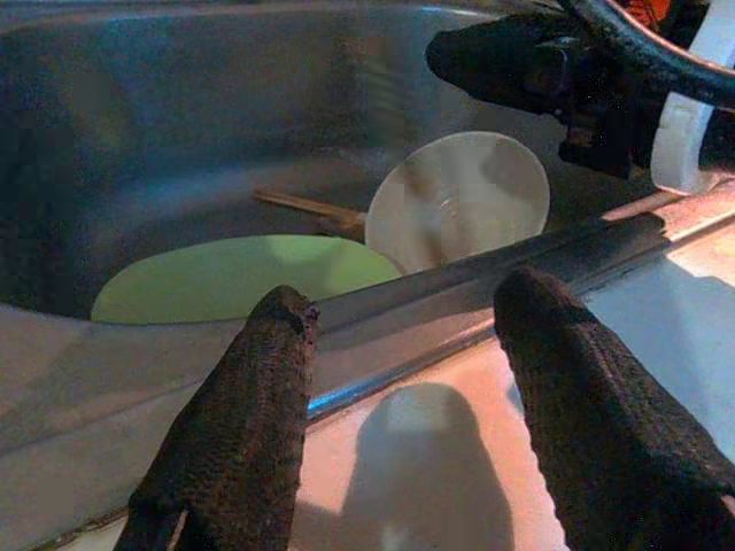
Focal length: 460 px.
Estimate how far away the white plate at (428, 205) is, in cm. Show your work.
True size ~ 15.8 cm
Edges: (365, 225), (544, 169)
Size in the image = sqrt((544 - 365)**2 + (225 - 169)**2) = 188 px
Distance from the camera = focal length * true size / size in the image = 460 * 15.8 / 188 = 38.7 cm
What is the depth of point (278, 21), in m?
0.405
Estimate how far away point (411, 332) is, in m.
0.129
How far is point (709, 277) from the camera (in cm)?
17.8
